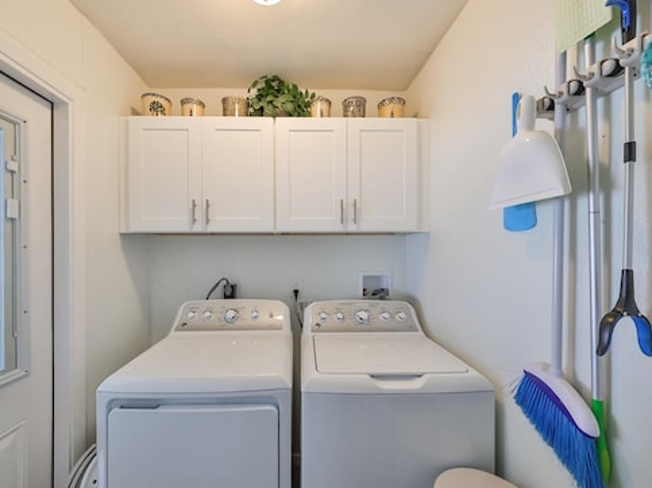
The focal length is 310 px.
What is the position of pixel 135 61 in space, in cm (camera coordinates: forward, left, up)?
(179, 109, 103)

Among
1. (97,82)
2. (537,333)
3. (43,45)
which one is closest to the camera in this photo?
(537,333)

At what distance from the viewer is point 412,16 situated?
1.54 metres

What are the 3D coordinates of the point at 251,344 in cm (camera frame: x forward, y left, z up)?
(147, 36, -49)

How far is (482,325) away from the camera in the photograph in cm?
127

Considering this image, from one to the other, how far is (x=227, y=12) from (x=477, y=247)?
1.51 metres

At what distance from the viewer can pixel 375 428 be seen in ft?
3.53

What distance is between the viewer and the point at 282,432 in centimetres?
109

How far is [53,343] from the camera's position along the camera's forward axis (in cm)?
126

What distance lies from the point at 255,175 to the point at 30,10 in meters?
1.04

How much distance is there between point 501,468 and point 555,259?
2.70 ft

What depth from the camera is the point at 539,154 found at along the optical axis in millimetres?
854

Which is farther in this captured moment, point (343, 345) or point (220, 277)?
point (220, 277)

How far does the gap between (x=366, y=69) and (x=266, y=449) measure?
2.02 metres

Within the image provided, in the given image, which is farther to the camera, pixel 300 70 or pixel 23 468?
pixel 300 70

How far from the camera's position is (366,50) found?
1.77 meters

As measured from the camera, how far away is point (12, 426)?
108 centimetres

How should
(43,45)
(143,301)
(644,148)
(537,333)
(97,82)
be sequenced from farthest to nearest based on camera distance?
1. (143,301)
2. (97,82)
3. (43,45)
4. (537,333)
5. (644,148)

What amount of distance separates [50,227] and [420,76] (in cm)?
209

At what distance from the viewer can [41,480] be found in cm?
117

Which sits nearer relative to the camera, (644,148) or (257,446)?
(644,148)

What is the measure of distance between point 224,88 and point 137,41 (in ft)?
1.80

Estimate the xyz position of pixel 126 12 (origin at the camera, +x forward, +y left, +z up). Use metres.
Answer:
(1.44, 0.91, 1.04)
